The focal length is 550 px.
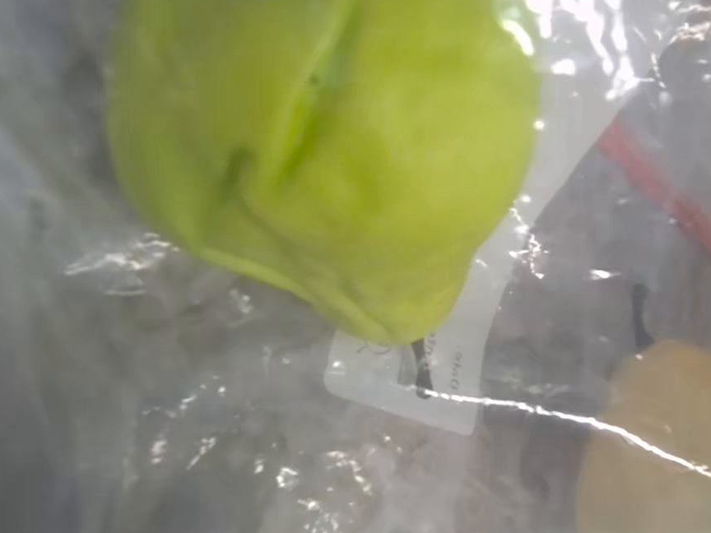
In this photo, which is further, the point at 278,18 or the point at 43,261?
the point at 43,261

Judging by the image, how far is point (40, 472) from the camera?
101mm

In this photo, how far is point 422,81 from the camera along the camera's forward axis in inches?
2.85

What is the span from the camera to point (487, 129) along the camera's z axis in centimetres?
7.7

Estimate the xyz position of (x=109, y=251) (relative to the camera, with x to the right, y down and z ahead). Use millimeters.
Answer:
(-45, -2, 109)

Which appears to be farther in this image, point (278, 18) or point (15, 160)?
point (15, 160)

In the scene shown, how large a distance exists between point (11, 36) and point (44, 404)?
0.197 ft

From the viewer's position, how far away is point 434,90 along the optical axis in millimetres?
73

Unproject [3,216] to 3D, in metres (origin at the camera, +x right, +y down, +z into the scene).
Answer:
(-0.060, -0.007, 0.102)

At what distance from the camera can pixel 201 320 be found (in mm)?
118

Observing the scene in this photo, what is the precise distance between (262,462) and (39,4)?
92 mm

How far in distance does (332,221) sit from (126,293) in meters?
0.05

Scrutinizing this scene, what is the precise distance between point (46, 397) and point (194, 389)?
0.03 m

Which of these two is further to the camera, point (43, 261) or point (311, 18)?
point (43, 261)

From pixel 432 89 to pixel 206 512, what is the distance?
0.296ft

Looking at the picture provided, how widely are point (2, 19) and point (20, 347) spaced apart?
0.05m

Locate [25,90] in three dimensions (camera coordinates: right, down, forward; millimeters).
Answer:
(-56, -28, 105)

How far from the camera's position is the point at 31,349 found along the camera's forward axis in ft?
0.34

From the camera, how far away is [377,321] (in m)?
0.10

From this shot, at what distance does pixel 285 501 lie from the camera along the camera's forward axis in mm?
124

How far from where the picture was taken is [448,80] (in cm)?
7.4
